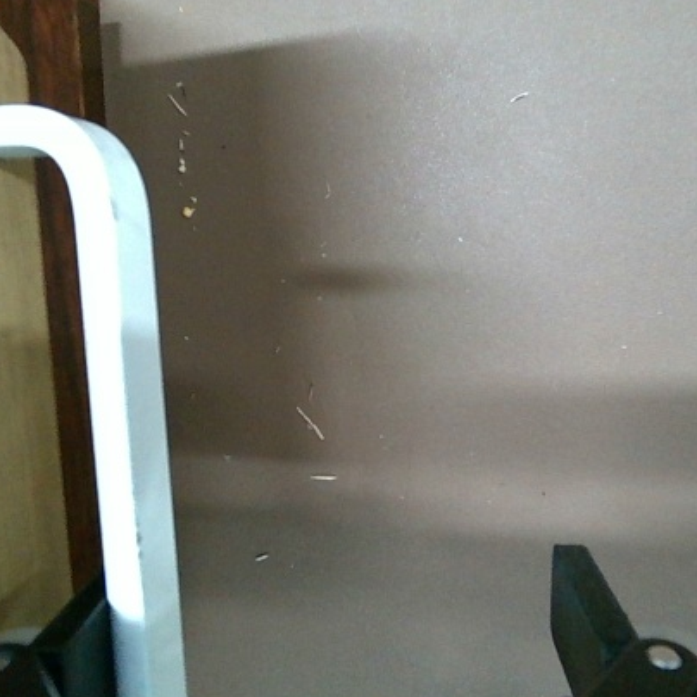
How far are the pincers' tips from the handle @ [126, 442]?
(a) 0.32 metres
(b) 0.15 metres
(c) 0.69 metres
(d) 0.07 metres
(d)
